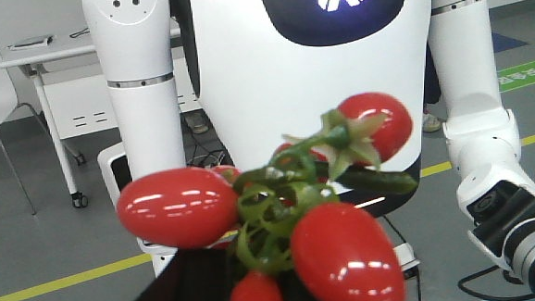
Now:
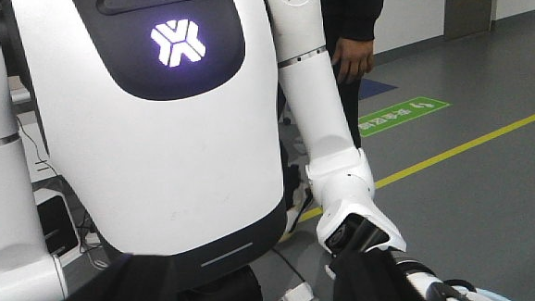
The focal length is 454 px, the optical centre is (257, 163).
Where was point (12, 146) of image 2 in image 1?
[168, 84]
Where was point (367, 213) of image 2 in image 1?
[523, 182]
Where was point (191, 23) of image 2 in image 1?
out of view
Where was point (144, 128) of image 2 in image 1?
[295, 73]
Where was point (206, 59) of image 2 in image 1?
[365, 4]
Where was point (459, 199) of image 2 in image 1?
out of view
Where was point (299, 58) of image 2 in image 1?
[454, 6]
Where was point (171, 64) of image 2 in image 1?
[329, 8]
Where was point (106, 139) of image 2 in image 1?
[258, 82]
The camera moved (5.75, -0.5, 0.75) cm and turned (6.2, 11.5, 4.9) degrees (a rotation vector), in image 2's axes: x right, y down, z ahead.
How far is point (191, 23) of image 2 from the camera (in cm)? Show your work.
In image 1: out of view, so can't triangulate
Estimated depth ≈ 50.8 cm
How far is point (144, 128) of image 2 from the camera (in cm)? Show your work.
In image 1: (295, 73)
Lens distortion: small
With the camera's turn undone = (295, 73) rotated by (-6.2, -11.5, -4.9) degrees = (198, 124)
Parallax in x = 198 − 144 = 54 px
Pixels from centre = 198 − 257 = -59 px
Depth = (focal length × move right − pixels from centre × move ahead) / parallax = (454 × 5.75 − (-59) × 0.75) / 54 = (2610.5 − (-44.25)) / 54 = 2654.75 / 54 = 49.2 cm
